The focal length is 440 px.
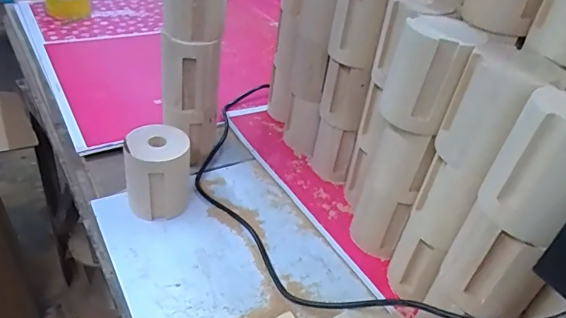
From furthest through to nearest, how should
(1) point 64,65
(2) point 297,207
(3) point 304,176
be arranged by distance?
(1) point 64,65, (3) point 304,176, (2) point 297,207

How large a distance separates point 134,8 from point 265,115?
63.7 cm

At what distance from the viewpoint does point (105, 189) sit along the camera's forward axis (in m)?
0.62

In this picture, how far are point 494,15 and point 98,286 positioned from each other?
1.19 metres

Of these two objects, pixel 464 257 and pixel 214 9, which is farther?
pixel 214 9

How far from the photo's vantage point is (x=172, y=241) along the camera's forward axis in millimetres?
546

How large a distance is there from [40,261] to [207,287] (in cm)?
94.0

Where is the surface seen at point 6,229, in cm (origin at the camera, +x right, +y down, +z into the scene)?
(-58.4, 14.8, 91.9)

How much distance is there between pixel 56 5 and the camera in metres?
1.07

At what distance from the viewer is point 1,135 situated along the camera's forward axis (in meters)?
1.06

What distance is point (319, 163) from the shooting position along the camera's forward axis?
700 mm

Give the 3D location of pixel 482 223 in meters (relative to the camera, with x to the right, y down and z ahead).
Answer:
(0.168, 0.054, 0.367)

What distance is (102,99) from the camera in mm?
1119

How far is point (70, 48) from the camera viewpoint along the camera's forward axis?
0.99m

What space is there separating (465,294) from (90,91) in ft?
3.25

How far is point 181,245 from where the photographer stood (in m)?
0.54

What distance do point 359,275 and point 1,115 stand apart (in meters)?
0.94

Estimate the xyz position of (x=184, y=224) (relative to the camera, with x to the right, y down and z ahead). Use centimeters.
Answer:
(-13.0, 8.6, 57.5)

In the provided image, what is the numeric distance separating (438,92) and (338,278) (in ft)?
0.83

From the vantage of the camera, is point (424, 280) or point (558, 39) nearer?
point (558, 39)

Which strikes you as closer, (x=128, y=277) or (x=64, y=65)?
(x=128, y=277)

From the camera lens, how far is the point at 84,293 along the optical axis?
3.984 feet

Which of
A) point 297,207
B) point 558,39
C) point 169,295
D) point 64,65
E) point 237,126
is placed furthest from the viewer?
point 64,65
